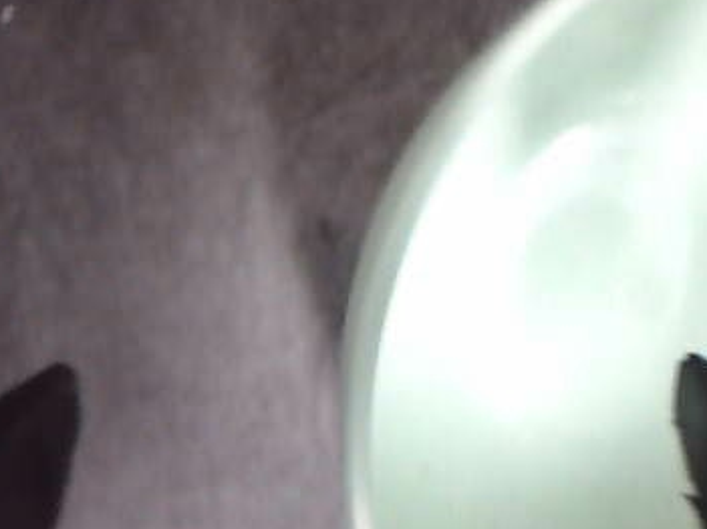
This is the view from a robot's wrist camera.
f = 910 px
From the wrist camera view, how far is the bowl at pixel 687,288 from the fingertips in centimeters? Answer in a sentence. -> Distance from the claw tips to the bowl at pixel 687,288 is estimated at 9 centimeters.
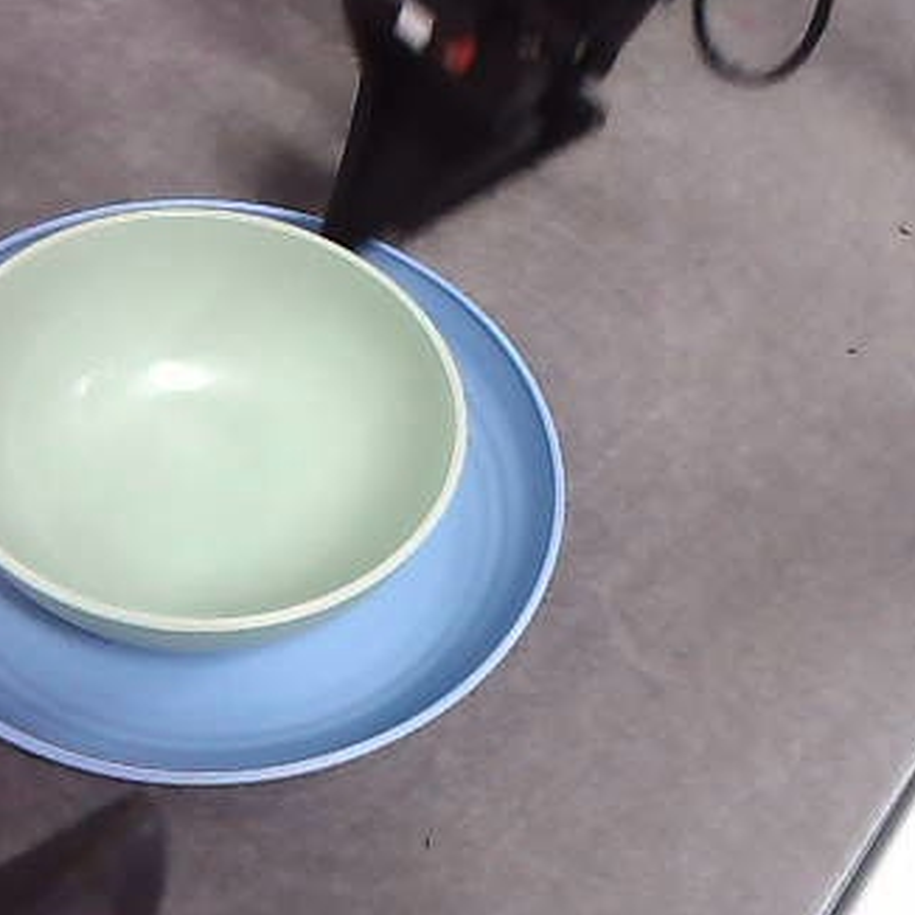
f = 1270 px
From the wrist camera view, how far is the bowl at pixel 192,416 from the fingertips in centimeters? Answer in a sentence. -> Distance from the claw tips to the bowl at pixel 192,416 is estimated at 32 centimeters.
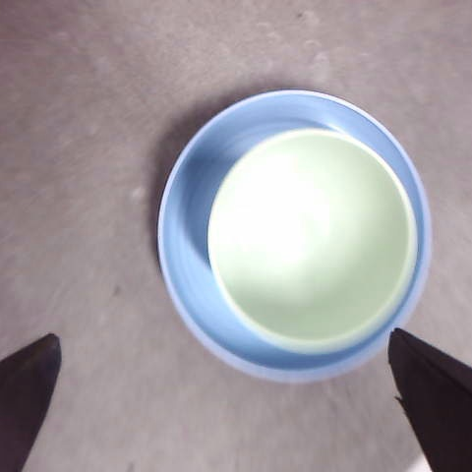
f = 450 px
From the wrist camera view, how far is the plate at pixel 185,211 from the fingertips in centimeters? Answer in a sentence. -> Distance from the claw tips to the plate at pixel 185,211 is estimated at 19 centimeters.
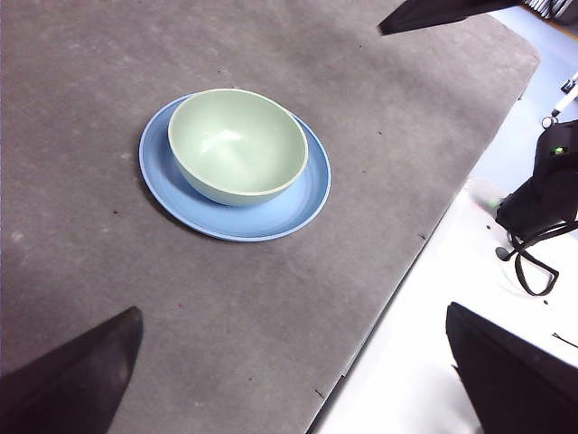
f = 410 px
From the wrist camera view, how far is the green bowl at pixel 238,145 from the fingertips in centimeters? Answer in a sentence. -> Distance from the claw tips to the green bowl at pixel 238,145 is estimated at 37 centimeters.
